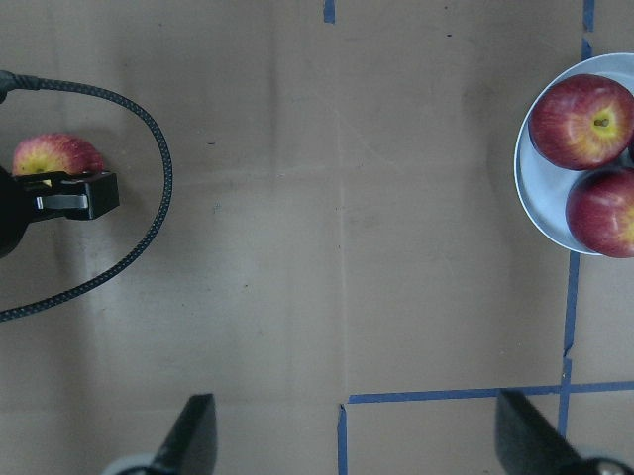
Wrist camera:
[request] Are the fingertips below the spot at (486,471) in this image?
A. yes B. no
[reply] B
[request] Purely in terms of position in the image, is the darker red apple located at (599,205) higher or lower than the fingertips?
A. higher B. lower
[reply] A
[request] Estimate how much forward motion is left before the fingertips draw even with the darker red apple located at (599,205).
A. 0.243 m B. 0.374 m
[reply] A
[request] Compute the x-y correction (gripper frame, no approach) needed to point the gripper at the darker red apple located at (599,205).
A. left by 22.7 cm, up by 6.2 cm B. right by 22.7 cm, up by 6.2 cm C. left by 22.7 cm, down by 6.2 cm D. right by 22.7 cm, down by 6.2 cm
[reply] B
